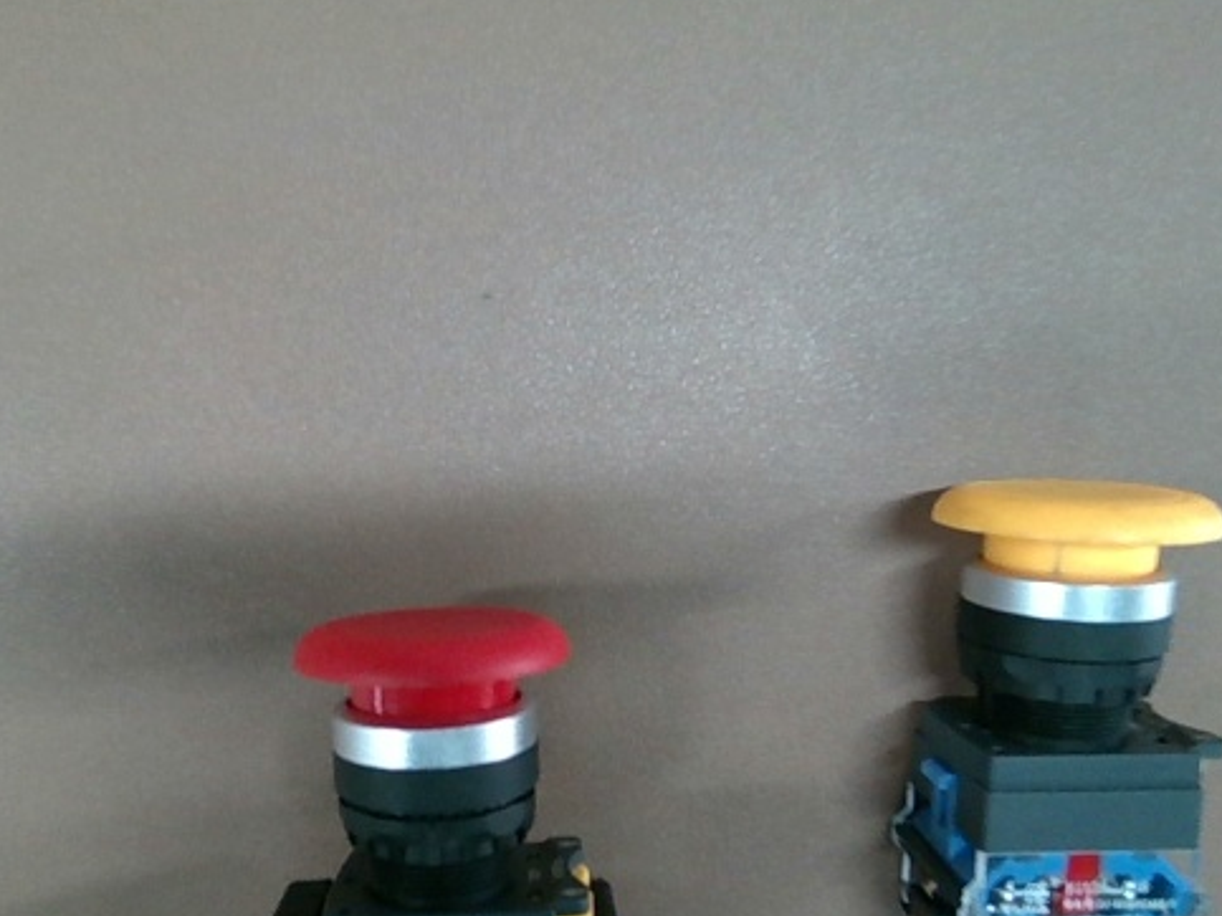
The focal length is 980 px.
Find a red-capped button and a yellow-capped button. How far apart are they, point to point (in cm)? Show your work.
Red-capped button: at (441, 666), depth ≈ 13.0 cm
Yellow-capped button: at (1076, 532), depth ≈ 13.6 cm
Difference across the image ≈ 9.0 cm
Depth difference = 13.6 − 13.0 = 0.6 cm
Straight-line distance = √(difference across the image² + depth difference²) = √(9.0² + 0.6²) = 9.0 cm
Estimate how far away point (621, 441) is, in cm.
16.2
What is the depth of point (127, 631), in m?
0.167
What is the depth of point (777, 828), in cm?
17.0
